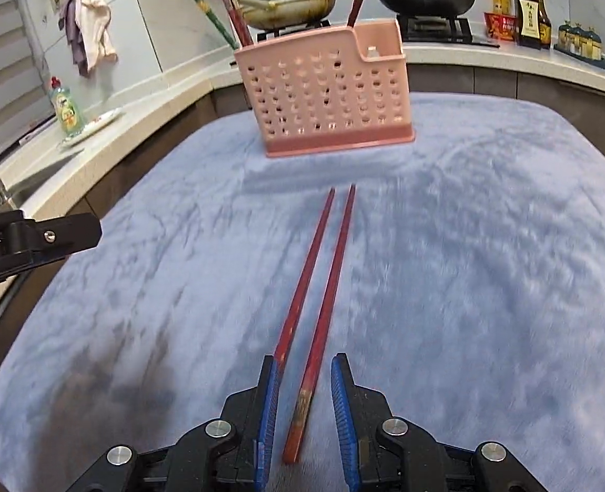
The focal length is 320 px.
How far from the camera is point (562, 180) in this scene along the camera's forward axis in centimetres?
25.4

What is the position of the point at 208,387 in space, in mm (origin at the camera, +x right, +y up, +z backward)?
(-57, -84, -178)

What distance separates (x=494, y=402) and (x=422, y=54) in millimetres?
762

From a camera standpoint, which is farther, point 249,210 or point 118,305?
point 249,210

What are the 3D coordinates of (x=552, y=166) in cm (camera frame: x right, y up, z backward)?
(27.2, 9.8, -27.5)

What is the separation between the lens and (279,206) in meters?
0.308

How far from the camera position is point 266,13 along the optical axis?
2.532ft

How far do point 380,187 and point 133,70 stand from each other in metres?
0.901

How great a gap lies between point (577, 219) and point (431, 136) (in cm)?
20.4

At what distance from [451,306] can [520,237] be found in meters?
0.093

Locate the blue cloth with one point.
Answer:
(512, 301)

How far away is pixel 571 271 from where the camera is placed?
6.82 inches

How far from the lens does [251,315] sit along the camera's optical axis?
214 mm

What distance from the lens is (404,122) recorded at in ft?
1.143

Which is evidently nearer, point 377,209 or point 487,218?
point 487,218

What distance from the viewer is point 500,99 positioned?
0.456 meters

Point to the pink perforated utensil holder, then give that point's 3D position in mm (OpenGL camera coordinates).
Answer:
(328, 94), at (28, 169, -334)

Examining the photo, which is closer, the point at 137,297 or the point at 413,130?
the point at 137,297

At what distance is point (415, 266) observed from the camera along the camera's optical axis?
0.213 m
